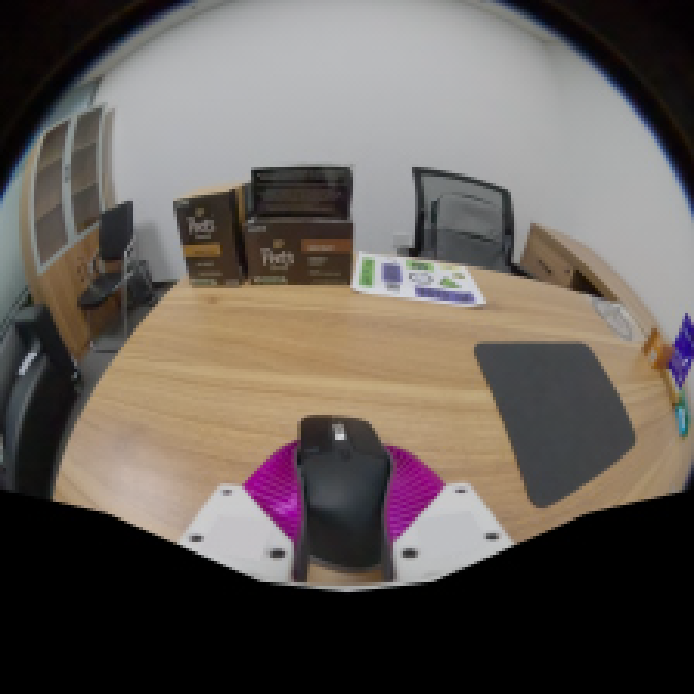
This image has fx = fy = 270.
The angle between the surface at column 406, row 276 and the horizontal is 2 degrees.
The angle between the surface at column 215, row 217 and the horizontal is 89 degrees.
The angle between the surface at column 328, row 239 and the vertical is 1 degree.
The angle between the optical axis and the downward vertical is 47 degrees.
